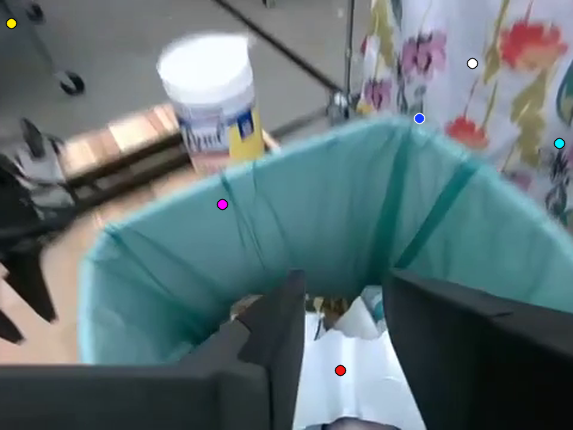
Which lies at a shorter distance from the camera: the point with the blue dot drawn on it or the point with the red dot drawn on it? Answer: The point with the red dot drawn on it.
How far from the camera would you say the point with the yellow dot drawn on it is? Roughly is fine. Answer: It's roughly 238 cm from the lens.
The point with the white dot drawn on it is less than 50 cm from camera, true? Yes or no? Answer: No.
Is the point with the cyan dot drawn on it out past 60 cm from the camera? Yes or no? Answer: Yes.
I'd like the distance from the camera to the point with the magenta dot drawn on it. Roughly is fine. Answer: The camera is 24 cm from the point with the magenta dot drawn on it.
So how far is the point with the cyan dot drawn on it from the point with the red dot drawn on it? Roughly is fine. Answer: Around 106 cm.
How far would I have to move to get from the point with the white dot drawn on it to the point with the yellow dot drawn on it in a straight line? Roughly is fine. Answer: About 262 cm.
